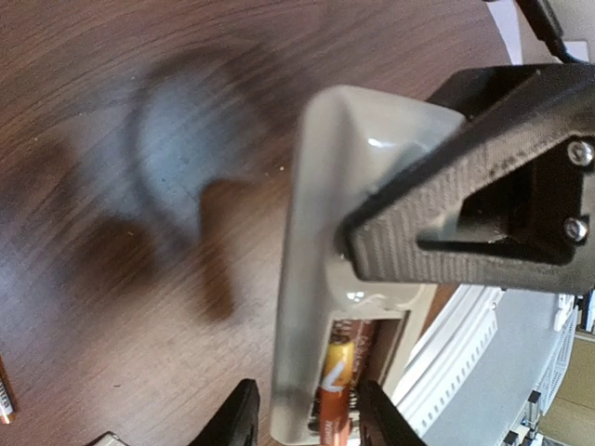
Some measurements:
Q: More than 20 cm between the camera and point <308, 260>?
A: no
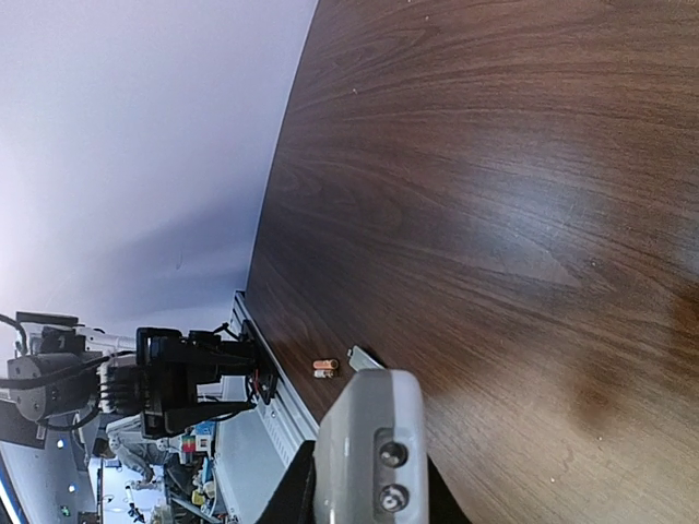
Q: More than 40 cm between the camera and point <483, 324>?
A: no
